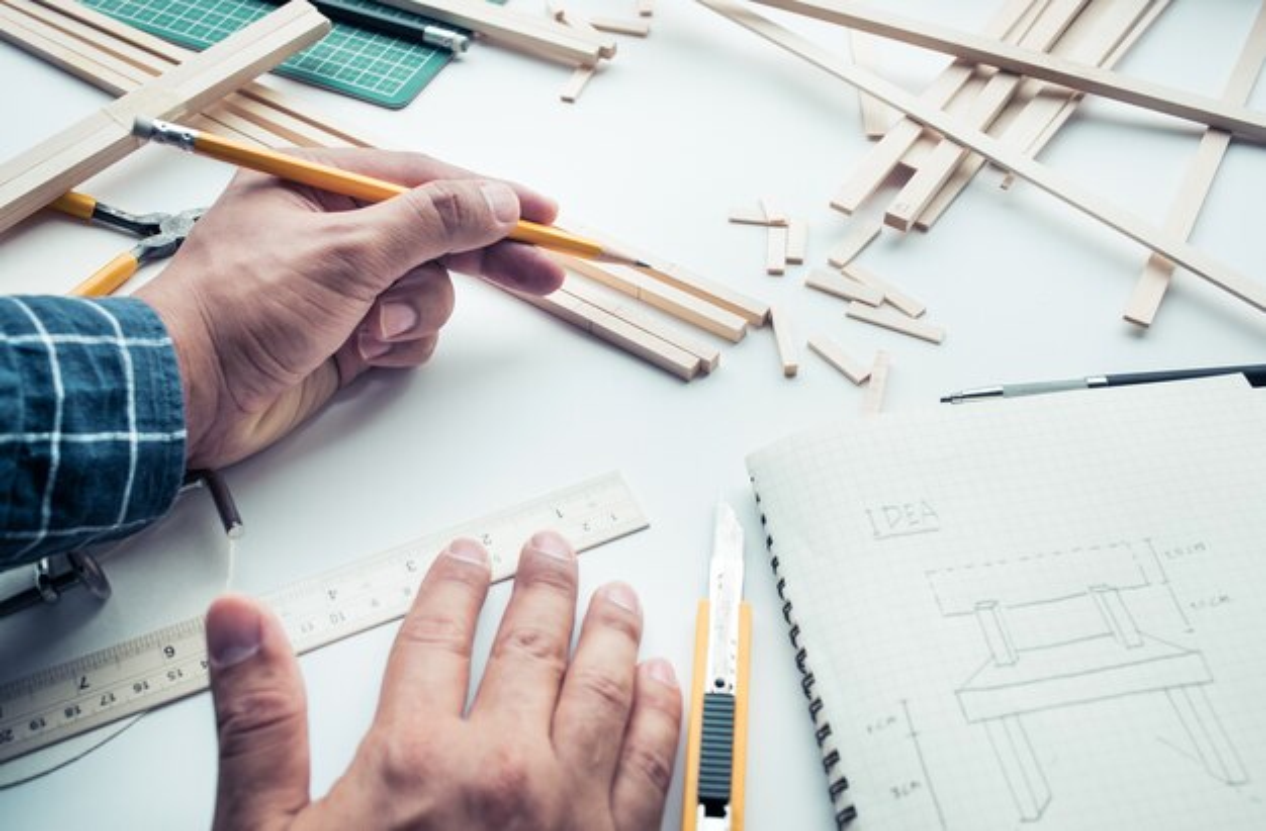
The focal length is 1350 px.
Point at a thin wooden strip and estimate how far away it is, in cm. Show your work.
Location: (690, 282)
Opposite edges: (575, 227), (767, 318)
Span in the image = √((767 − 575)² + (318 − 227)²) = 212 px
Actual span ≈ 8.1 cm
Depth = focal length × actual span ÷ span in the image = 1350 × 8.1 ÷ 212 = 51.6 cm
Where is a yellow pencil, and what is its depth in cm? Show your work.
Location: (350, 182)
Opposite edges: (136, 126), (642, 263)
Span in the image = √((642 − 136)² + (263 − 126)²) = 524 px
Actual span ≈ 18.5 cm
Depth = focal length × actual span ÷ span in the image = 1350 × 18.5 ÷ 524 = 47.7 cm
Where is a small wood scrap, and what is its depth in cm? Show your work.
Location: (896, 322)
Opposite edges: (848, 308), (943, 336)
Span in the image = √((943 − 848)² + (336 − 308)²) = 99 px
Actual span ≈ 3.7 cm
Depth = focal length × actual span ÷ span in the image = 1350 × 3.7 ÷ 99 = 50.5 cm
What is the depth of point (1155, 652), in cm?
40.7
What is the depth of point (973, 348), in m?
0.499
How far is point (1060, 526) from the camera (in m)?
0.433
